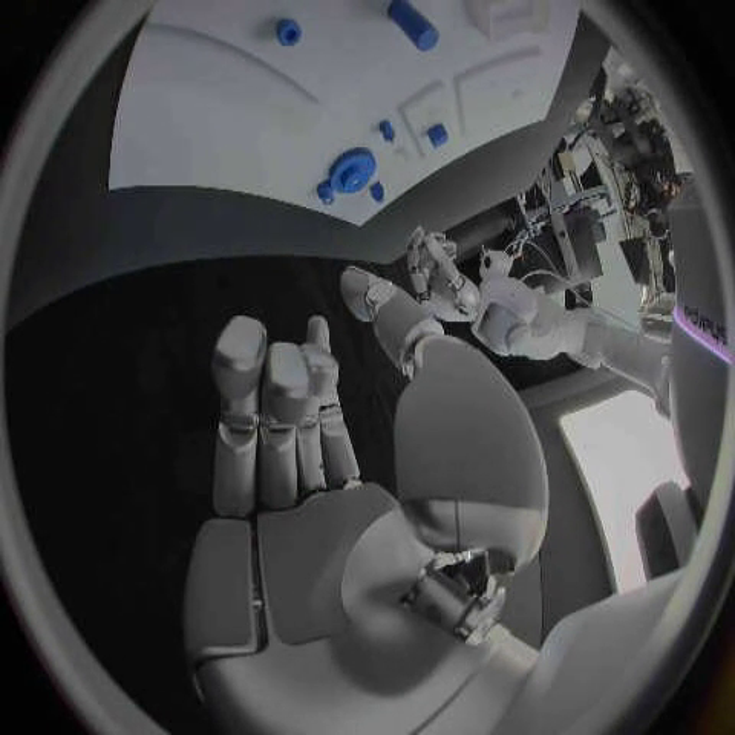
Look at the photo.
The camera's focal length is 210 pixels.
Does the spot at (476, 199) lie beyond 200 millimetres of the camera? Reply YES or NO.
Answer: YES.
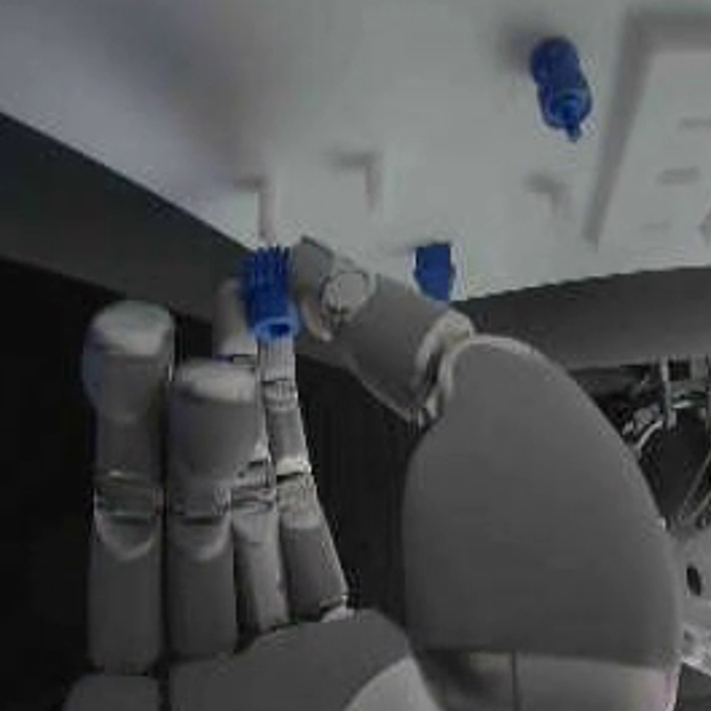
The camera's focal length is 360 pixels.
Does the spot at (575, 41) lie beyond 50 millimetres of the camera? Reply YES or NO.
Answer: YES.
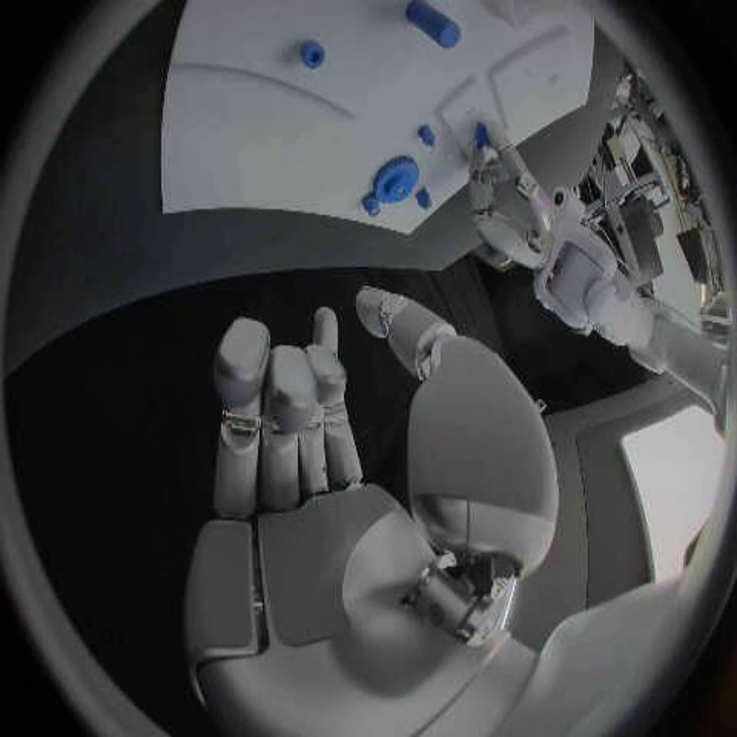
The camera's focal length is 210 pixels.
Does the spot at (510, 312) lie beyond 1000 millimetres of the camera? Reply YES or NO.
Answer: YES.
